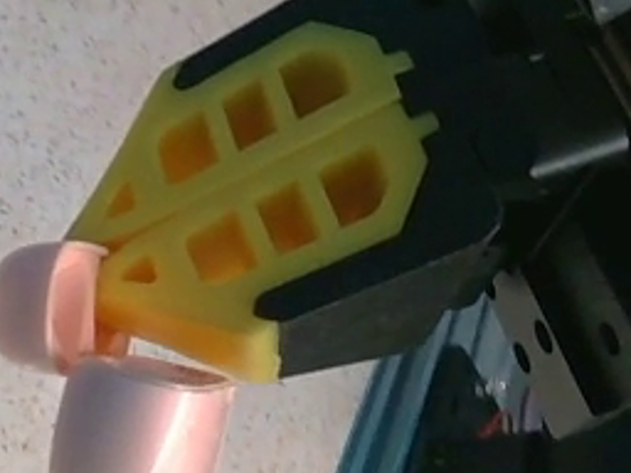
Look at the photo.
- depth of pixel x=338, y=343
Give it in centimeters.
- 16.7 centimetres
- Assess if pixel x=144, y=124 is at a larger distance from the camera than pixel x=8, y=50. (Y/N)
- N
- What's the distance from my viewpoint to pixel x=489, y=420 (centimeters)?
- 64.7 centimetres
